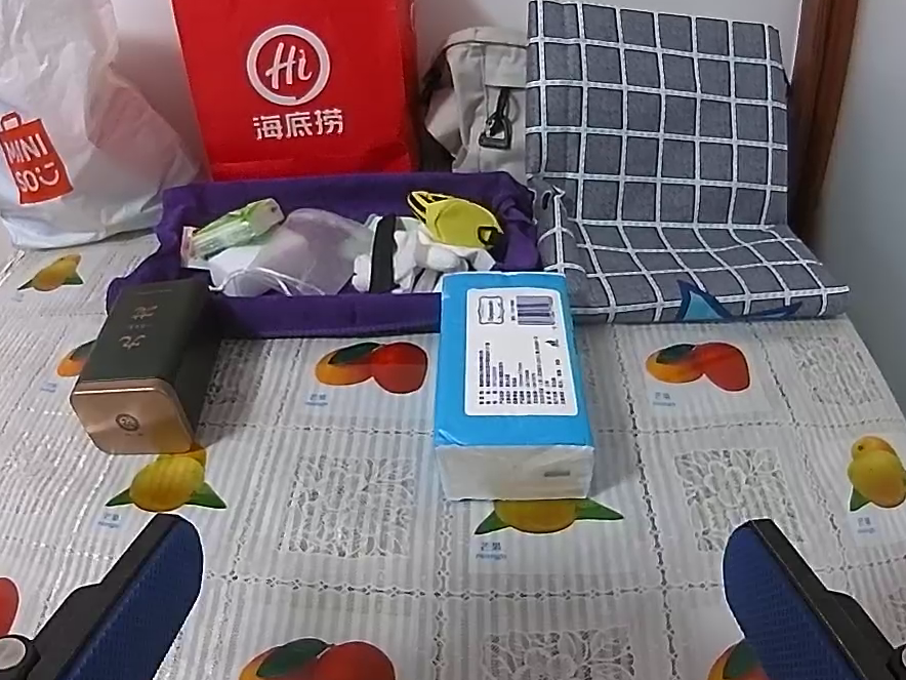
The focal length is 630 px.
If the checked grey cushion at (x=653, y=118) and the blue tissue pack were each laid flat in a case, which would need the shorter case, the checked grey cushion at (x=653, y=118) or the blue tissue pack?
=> the blue tissue pack
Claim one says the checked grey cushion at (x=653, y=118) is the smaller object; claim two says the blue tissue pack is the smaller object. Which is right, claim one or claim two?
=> claim two
